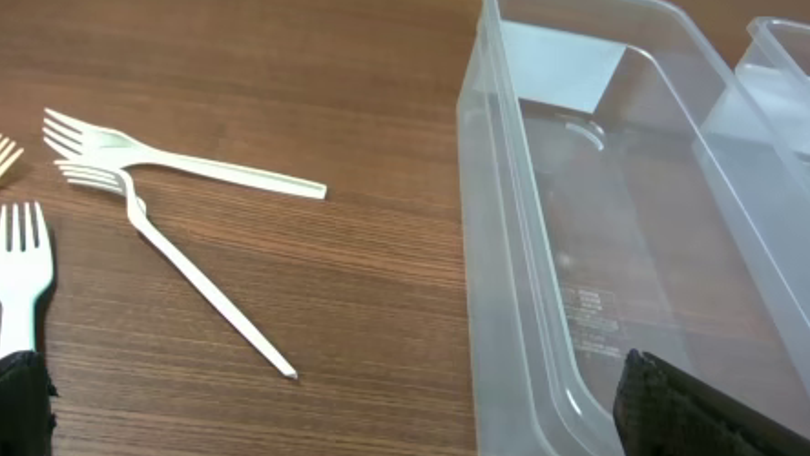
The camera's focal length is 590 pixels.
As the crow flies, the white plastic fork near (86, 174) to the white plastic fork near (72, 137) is 3.6 cm.
